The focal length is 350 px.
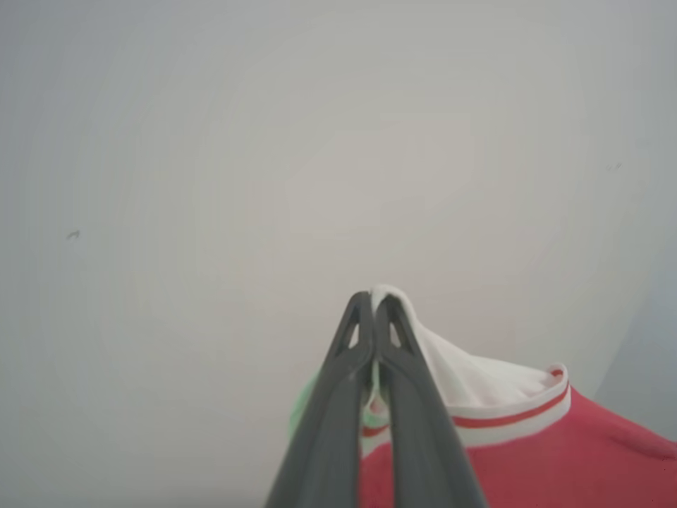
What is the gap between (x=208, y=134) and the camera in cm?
29.8

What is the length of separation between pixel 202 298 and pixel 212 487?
0.192m

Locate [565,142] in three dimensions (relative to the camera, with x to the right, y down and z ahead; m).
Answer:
(0.293, -0.145, 0.410)

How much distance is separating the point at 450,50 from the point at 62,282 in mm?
412

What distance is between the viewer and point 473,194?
0.388m

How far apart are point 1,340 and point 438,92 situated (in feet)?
1.443

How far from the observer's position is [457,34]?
35.1 cm

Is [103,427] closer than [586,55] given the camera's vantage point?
Yes

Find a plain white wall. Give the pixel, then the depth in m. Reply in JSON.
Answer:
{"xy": [281, 142], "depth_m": 0.315}

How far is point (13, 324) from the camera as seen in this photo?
0.282 m

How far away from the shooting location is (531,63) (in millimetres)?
376

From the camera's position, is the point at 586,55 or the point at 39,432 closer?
the point at 39,432

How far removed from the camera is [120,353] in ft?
1.004

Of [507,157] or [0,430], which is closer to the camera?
[0,430]

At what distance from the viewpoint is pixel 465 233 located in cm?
39.5

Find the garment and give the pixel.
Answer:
(563, 451)

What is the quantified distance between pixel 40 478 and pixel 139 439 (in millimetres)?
79

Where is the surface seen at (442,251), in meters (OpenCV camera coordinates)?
(0.120, -0.003, 0.390)

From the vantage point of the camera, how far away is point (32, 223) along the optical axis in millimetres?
276
